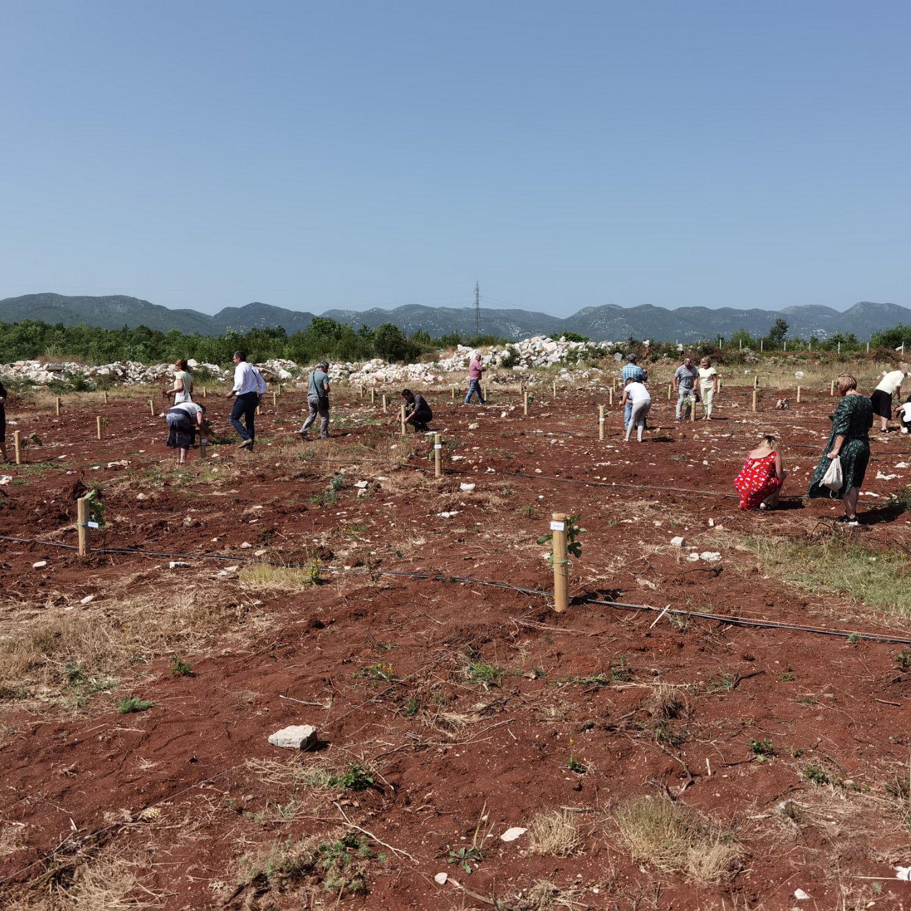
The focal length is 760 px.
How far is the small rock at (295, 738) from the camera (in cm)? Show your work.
Edge pixels: (268, 739), (317, 736)
Real size ≈ 27.7 cm
Apparent size = √((317 - 268)² + (739 - 736)²) = 49 px
Distance from the camera = focal length · real size / apparent size = 760 · 27.7 / 49 = 429.6 cm
